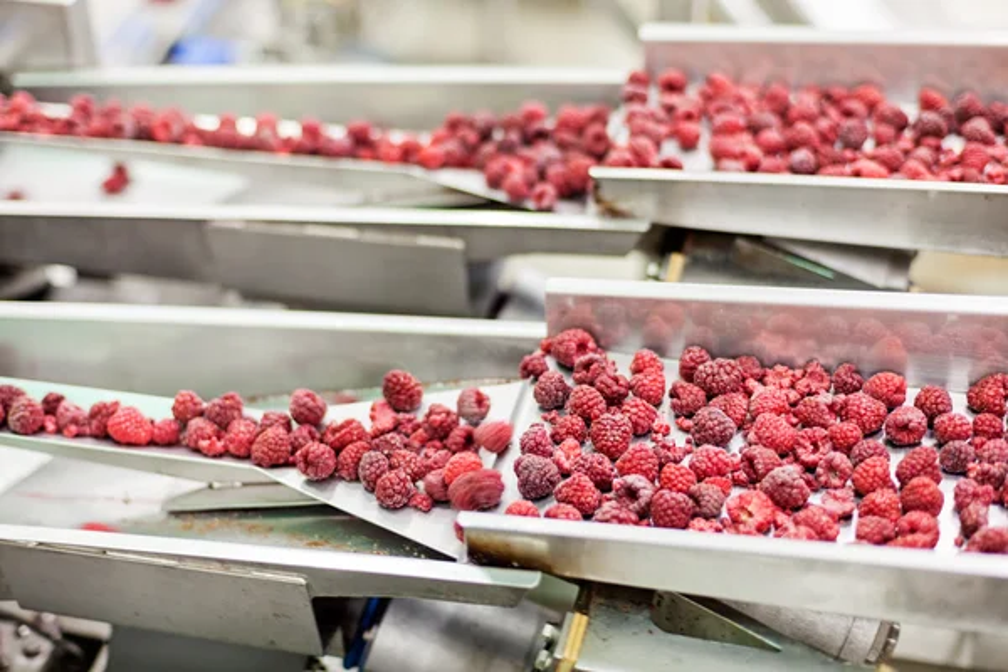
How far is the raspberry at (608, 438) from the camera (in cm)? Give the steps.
Endpoints: (611, 412), (611, 459)
Real size: about 2.4 cm
Size in pixels = 459 - 412 = 47 px
Focal length: about 2530 px
Distance from the camera = focal length * real size / size in pixels = 2530 * 2.4 / 47 = 129.2 cm
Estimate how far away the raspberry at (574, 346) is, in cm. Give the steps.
Endpoints: (553, 358), (590, 333)
Real size: about 2.3 cm
Size in pixels = sqrt((590 - 553)^2 + (358 - 333)^2) = 45 px
Distance from the camera = focal length * real size / size in pixels = 2530 * 2.3 / 45 = 129.3 cm
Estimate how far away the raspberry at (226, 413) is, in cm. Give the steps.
Endpoints: (206, 419), (238, 395)
Real size: about 2.1 cm
Size in pixels = sqrt((238 - 206)^2 + (419 - 395)^2) = 40 px
Distance from the camera = focal length * real size / size in pixels = 2530 * 2.1 / 40 = 132.8 cm
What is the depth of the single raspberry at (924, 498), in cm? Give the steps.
Endpoints: (899, 497), (944, 497)
Real size: about 2.2 cm
Size in pixels = 944 - 899 = 45 px
Distance from the camera = focal length * real size / size in pixels = 2530 * 2.2 / 45 = 123.7 cm
